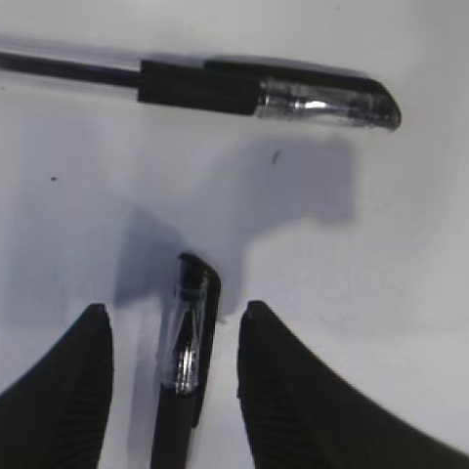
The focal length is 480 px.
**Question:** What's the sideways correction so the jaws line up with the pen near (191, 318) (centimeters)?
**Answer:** right 0.5 cm

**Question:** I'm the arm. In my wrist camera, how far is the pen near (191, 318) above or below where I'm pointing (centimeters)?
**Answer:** down 0.5 cm

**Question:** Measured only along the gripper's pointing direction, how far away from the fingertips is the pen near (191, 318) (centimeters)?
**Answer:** 0.6 cm

